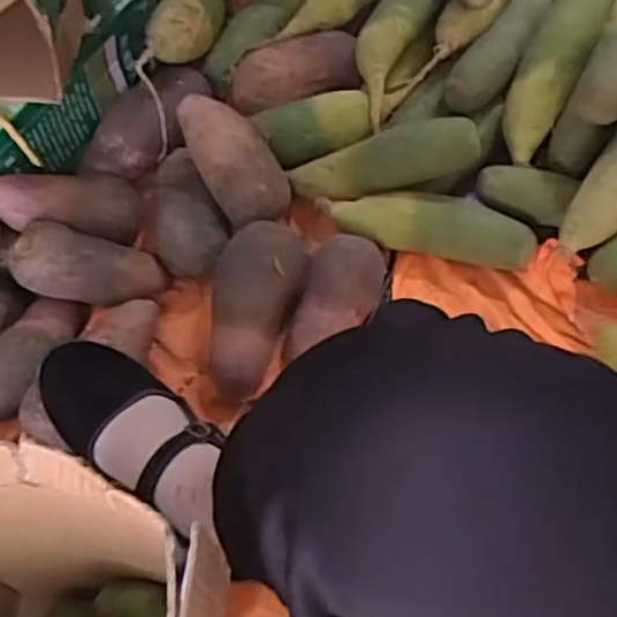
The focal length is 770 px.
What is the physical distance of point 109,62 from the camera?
798 millimetres

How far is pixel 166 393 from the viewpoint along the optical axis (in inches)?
24.79

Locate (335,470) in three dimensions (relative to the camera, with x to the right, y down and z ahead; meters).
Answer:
(0.009, 0.051, 0.246)

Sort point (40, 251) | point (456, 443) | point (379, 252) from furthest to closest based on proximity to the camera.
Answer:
point (379, 252) → point (40, 251) → point (456, 443)

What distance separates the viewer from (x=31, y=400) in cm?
62.9

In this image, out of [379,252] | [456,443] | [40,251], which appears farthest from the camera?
[379,252]

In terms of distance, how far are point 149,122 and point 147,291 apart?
0.174 meters

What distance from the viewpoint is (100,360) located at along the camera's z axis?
62.5 centimetres

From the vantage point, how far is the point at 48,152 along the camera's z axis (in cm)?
76.7

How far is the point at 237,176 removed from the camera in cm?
72.1

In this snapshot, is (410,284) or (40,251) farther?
(410,284)

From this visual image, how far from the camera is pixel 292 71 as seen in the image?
0.816 m

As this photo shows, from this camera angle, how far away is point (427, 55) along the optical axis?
823mm

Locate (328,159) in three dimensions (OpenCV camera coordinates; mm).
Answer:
(20, -148, 769)

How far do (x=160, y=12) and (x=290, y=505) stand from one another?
65.3 centimetres

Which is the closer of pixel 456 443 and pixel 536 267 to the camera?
pixel 456 443

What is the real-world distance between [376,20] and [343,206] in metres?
0.226

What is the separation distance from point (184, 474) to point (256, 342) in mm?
159

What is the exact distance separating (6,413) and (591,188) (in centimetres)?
55.9

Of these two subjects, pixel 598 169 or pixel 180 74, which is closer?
pixel 598 169

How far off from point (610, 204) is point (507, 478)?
539 millimetres

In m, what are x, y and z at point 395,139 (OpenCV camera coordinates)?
(0.082, -0.159, 0.733)

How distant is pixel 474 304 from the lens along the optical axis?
771 millimetres
